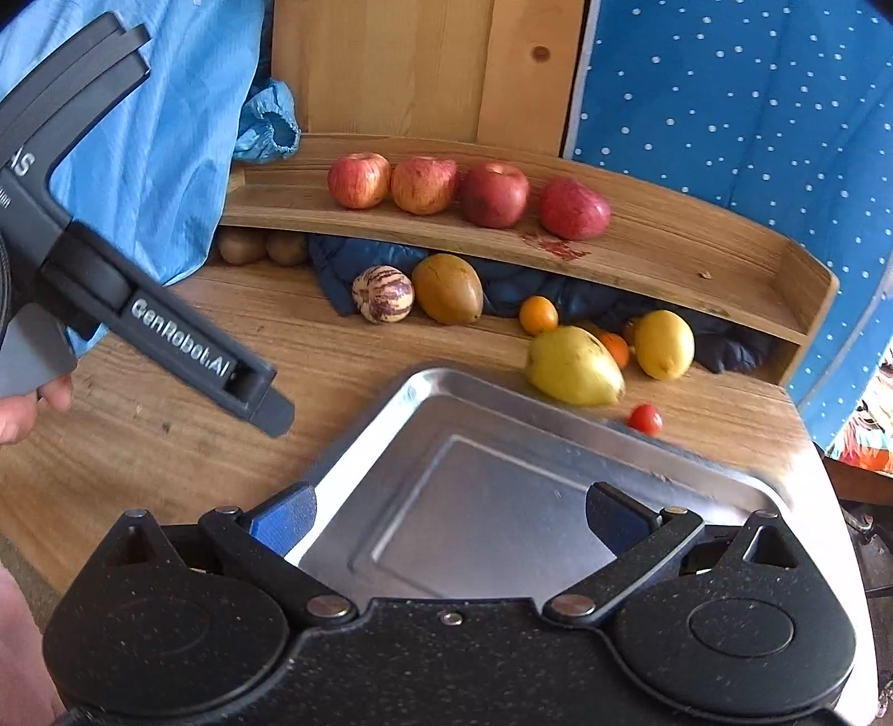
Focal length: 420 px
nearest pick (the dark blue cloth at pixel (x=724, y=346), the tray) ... The tray
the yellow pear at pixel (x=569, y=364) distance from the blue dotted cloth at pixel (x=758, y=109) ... 36.0 cm
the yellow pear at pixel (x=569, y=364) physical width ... 6.8 cm
